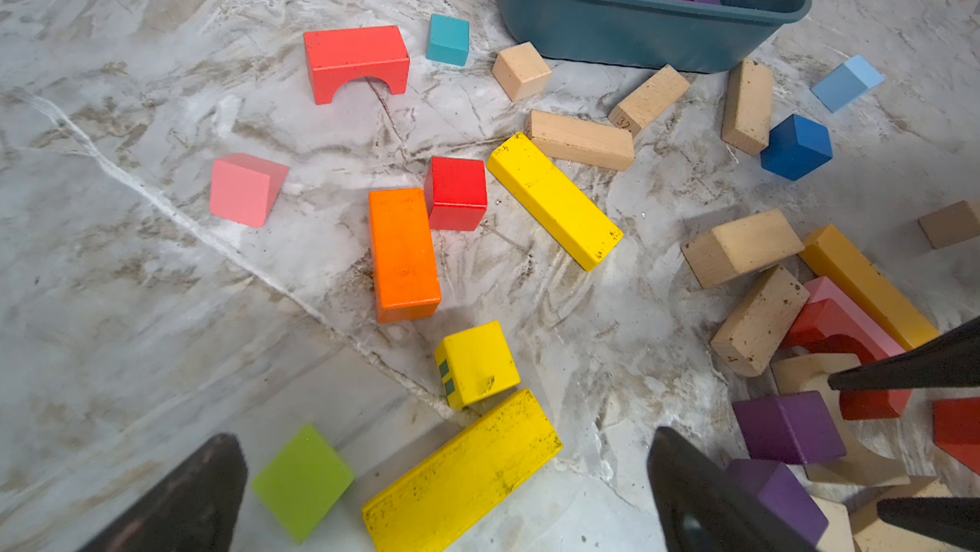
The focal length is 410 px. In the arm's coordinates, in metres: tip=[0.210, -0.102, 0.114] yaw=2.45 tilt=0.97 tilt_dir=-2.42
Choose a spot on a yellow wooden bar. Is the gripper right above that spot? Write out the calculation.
Yellow wooden bar: at (464, 478)
Spot straight below the gripper: (398, 447)
Gap right in the picture ≈ 0.027 m
Gap up in the picture ≈ -0.011 m
Picture right, in the arm's axes = (cos(yaw), sin(yaw)) = (cos(2.45), sin(2.45)) = (-0.770, 0.638)
Picture up, in the arm's axes = (-sin(yaw), cos(yaw)) = (-0.638, -0.770)
Move = gap right * picture right + gap up * picture up = 0.027 * (-0.770, 0.638) + (-0.011) * (-0.638, -0.770) = (-0.014, 0.026) m
Goal = tip + move = (0.210, -0.102) + (-0.014, 0.026) = (0.196, -0.076) m
Length of the move = sqrt((-0.014)^2 + 0.026^2) = 0.030 m
Lined up (within 0.02 m)? 0.030 >= 0.02, so no
